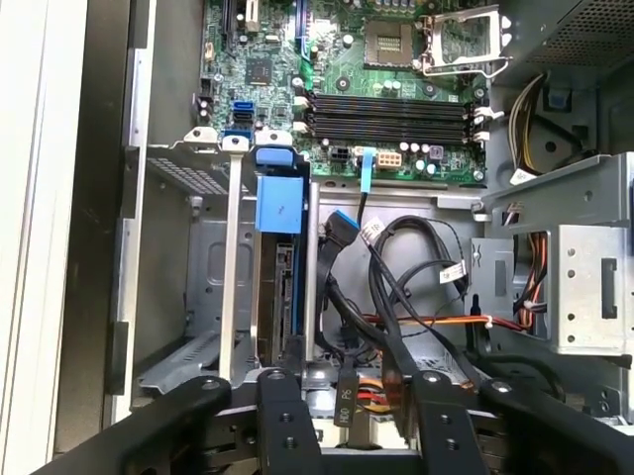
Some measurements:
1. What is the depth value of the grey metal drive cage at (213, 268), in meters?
Approx. 0.334m
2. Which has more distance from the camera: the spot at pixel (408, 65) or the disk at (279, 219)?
The spot at pixel (408, 65)
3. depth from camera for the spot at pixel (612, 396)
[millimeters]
Approx. 192mm
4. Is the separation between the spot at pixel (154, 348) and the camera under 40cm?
Yep
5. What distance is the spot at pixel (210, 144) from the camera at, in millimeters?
Approx. 185mm
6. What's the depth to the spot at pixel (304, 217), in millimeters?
Approx. 194mm
